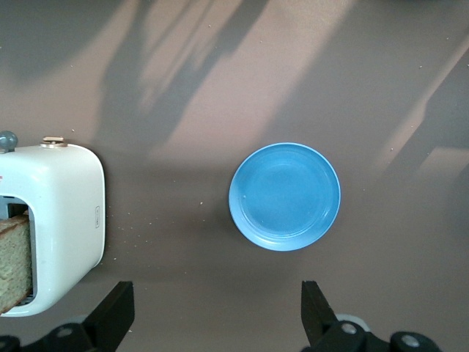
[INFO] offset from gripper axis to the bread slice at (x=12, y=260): Left by 0.267 meters, then down by 0.054 meters
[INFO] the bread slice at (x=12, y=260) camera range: 0.348 meters
